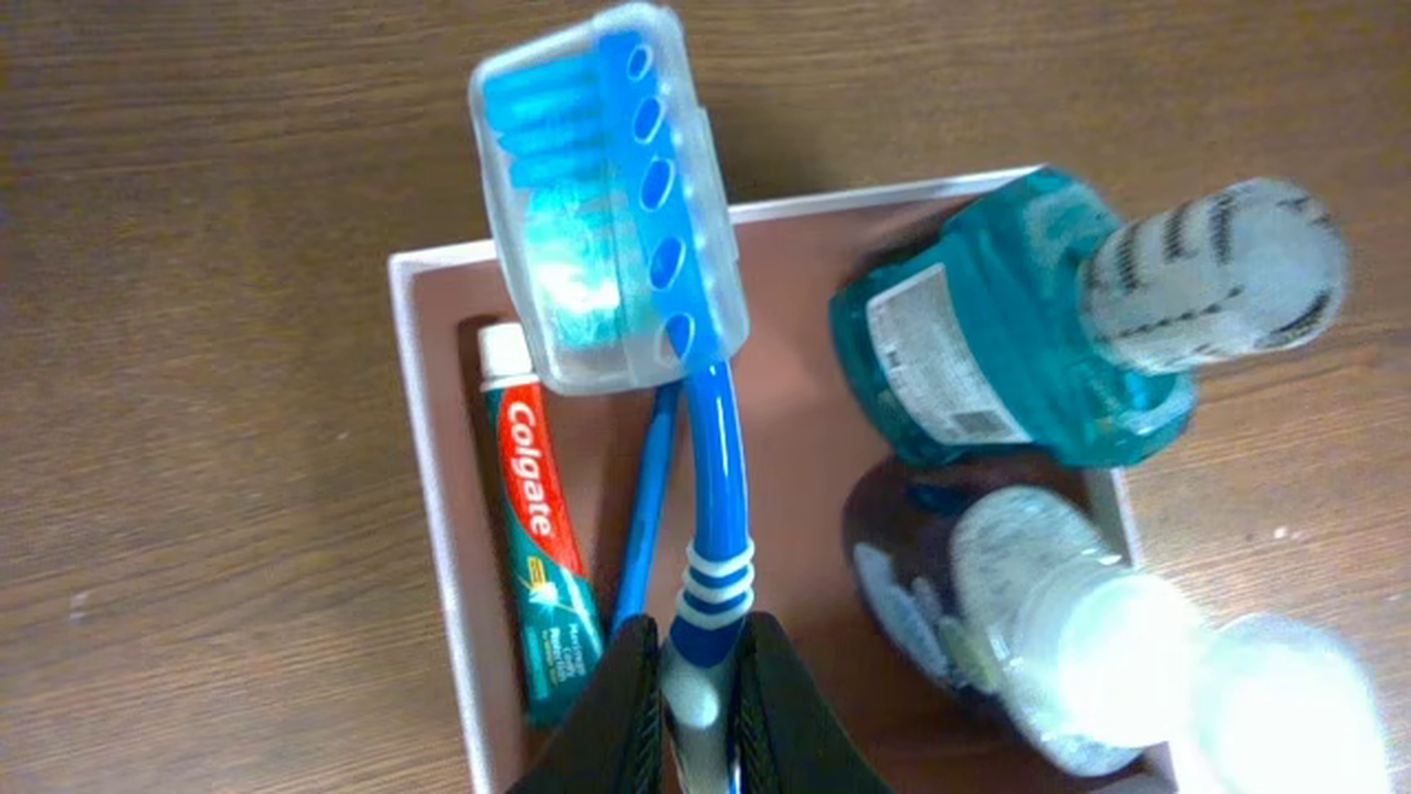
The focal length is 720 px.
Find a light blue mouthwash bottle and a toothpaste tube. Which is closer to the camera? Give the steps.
Light blue mouthwash bottle: at (1026, 338), depth ≈ 17.8 cm
Toothpaste tube: at (561, 636), depth ≈ 25.6 cm
Depths: 17.8 < 25.6
Closer to the camera: light blue mouthwash bottle
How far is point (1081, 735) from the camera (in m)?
0.181
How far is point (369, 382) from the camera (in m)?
0.266
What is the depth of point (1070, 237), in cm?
16.5
